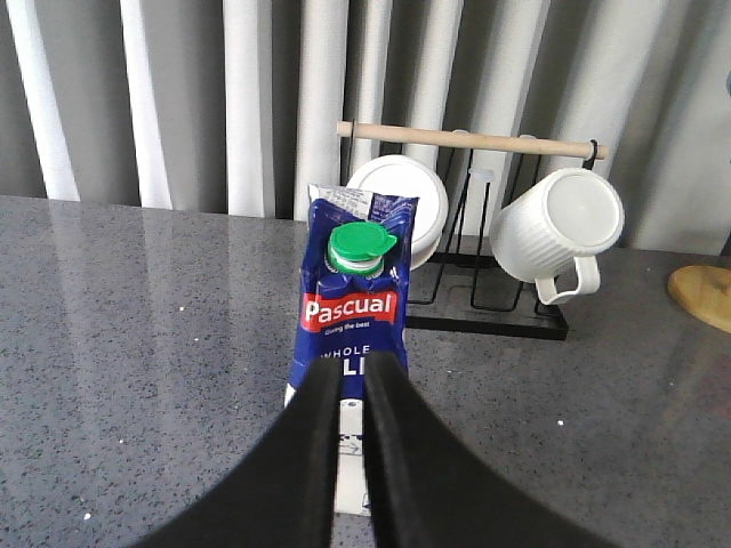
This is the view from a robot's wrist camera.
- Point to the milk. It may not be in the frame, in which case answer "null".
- <360, 295>
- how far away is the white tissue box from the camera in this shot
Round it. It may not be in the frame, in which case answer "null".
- null
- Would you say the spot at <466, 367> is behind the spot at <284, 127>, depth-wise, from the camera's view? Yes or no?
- No.
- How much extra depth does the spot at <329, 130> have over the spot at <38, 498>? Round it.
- Around 0.27 m.
